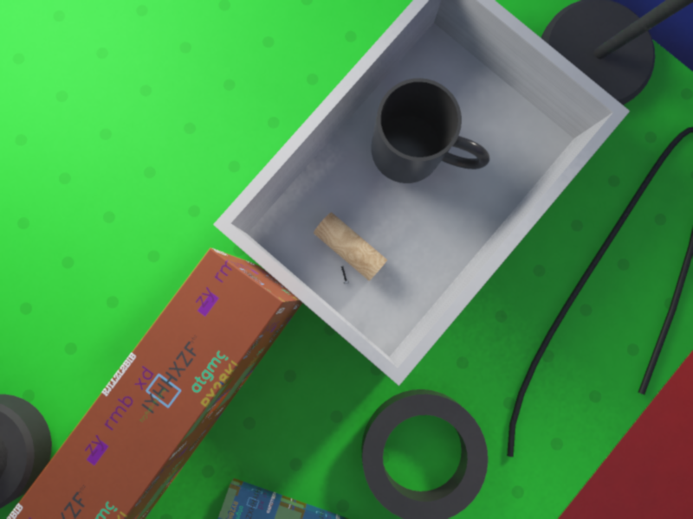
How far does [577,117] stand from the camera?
0.463 metres

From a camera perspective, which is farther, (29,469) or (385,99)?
(29,469)

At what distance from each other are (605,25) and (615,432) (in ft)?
1.287

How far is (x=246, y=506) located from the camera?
457 mm

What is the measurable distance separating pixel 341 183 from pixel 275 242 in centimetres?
8.6

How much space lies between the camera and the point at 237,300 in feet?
1.004

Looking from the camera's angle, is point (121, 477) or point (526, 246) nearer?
point (121, 477)

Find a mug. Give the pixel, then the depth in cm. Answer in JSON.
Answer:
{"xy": [420, 132], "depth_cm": 49.0}

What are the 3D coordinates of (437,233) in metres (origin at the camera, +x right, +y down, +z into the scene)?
(0.088, -0.025, 0.487)

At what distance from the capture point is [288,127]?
1.628 feet

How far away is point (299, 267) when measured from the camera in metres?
0.484

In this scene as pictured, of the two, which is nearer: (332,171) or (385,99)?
(385,99)

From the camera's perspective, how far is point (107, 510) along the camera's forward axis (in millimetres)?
297

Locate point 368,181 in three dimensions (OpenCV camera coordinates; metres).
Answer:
(0.022, -0.076, 0.490)

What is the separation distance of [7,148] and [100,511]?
14.70 inches

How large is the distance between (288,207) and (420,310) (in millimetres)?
161

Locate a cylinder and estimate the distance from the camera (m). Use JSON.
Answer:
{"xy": [350, 246], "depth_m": 0.459}

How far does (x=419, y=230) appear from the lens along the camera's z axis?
48.7 cm

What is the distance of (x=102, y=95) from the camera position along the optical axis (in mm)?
497
